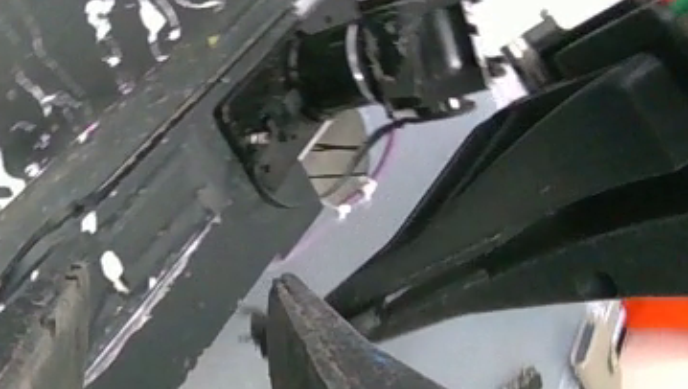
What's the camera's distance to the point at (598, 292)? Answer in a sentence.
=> In camera coordinates, the point at (598, 292) has a depth of 20.8cm.
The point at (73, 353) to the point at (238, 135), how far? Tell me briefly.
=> Straight-line distance, the point at (73, 353) to the point at (238, 135): 43.2cm.
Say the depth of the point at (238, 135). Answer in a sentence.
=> Relative to the camera, the point at (238, 135) sits at a depth of 55.1cm.
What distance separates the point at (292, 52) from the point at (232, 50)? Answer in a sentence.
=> Between the point at (292, 52) and the point at (232, 50), the distance is 5.0cm.
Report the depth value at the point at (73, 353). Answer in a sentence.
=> The distance from the camera to the point at (73, 353) comes out to 12.5cm.
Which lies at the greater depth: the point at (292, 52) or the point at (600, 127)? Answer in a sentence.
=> In terms of distance to the camera, between the point at (292, 52) and the point at (600, 127) the larger belongs to the point at (292, 52).
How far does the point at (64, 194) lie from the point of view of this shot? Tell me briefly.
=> The point at (64, 194) appears at a camera distance of 44.0cm.
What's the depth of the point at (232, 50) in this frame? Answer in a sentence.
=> The range from the camera to the point at (232, 50) is 56.5cm.
